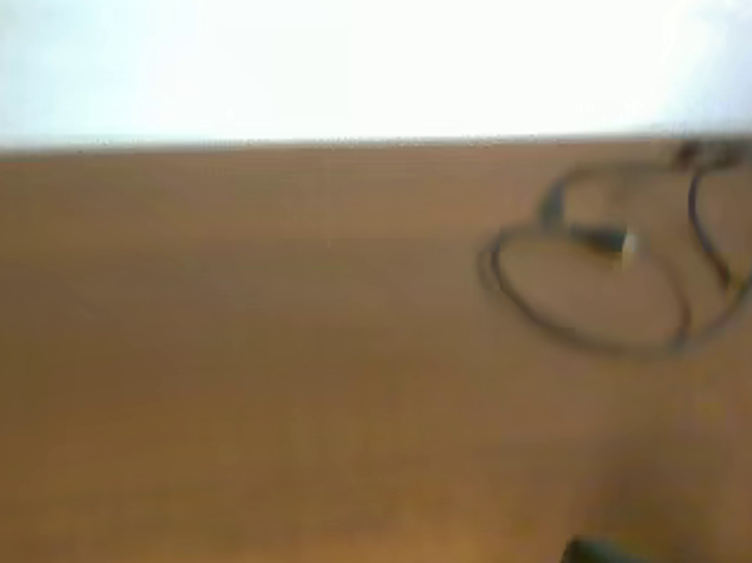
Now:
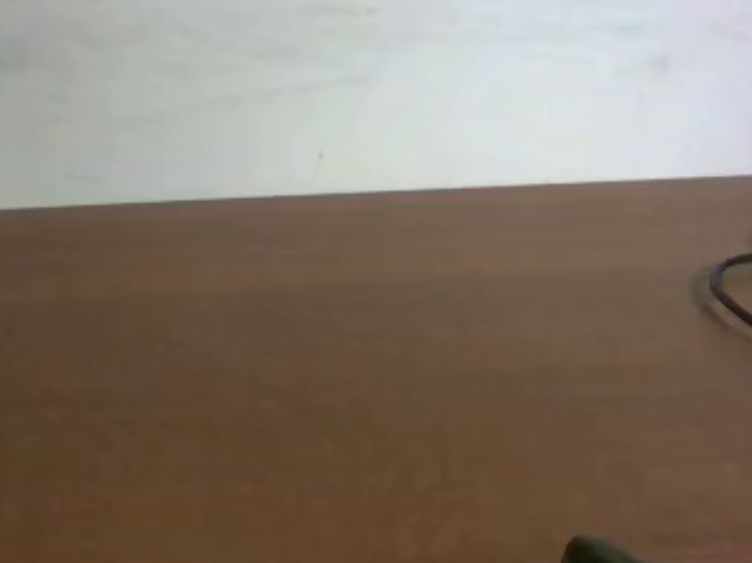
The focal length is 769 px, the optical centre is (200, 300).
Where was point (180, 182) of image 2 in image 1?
[84, 131]
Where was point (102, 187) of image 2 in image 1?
[15, 133]
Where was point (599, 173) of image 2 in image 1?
[436, 133]
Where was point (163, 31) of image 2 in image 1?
[70, 7]
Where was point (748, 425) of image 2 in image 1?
[475, 378]
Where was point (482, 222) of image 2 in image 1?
[332, 181]
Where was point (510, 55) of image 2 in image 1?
[368, 38]
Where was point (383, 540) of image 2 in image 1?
[215, 466]
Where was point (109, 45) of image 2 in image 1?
[21, 17]
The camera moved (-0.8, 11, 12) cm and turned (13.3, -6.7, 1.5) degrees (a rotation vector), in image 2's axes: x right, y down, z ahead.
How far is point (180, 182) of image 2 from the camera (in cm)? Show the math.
Same point in image 1: (84, 131)
Lens distortion: small
Corrected for the turn = (84, 131) rotated by (-13.3, 6.7, -1.5) degrees = (175, 315)
Disparity in y = 315 - 182 = 133 px
Pixels from centre = 315 - 300 = 15 px
Depth = (focal length * move down - pixels from centre * move ahead) / disparity = (769 * 11 - 15 * 12) / 133 = (8459 - 180) / 133 = 8279 / 133 = 62.2 cm
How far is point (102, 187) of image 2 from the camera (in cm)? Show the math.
Same point in image 1: (15, 133)
Lens distortion: small
Corrected for the turn = (15, 133) rotated by (-13.3, 6.7, -1.5) degrees = (109, 319)
Disparity in y = 319 - 187 = 132 px
Pixels from centre = 319 - 300 = 19 px
Depth = (focal length * move down - pixels from centre * move ahead) / disparity = (769 * 11 - 19 * 12) / 132 = (8459 - 228) / 132 = 8231 / 132 = 62.4 cm
